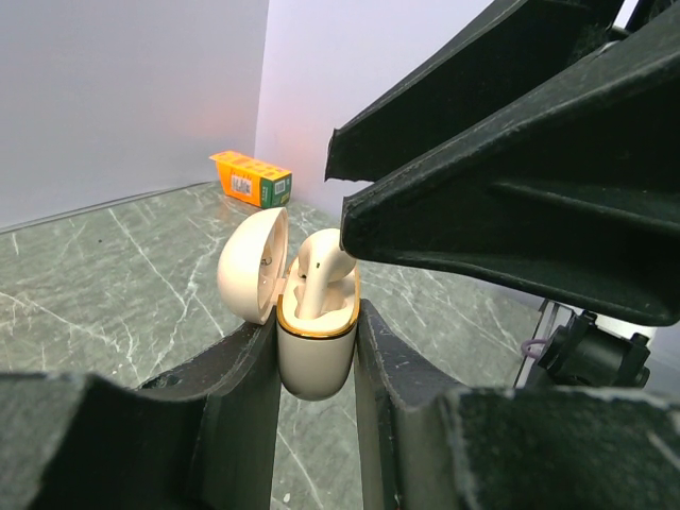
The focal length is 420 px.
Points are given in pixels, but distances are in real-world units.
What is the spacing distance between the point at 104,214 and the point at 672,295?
2.593 ft

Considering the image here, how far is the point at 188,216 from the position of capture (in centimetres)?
76.3

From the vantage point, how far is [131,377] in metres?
0.437

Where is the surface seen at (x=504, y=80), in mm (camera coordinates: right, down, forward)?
(47, -51, 118)

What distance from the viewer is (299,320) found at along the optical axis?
0.356 feet

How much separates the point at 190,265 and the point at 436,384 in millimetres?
610

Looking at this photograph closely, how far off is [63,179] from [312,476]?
2.065 ft

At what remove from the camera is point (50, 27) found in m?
0.581

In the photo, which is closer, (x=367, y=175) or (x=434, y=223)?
(x=434, y=223)

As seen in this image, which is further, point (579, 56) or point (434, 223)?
point (579, 56)

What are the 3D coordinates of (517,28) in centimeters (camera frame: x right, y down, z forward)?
(4.8, -6.1, 11.0)

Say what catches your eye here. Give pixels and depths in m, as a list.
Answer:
- cream charging case [315,361]: 0.107 m
- wireless bluetooth earbuds [320,266]: 0.112 m

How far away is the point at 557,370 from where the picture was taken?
0.421 meters

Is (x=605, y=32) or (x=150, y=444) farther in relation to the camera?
(x=605, y=32)

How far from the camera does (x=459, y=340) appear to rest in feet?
1.955

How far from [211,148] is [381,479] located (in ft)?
3.021

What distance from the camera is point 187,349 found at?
48.7 cm

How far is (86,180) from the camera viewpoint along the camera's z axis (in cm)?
71.9
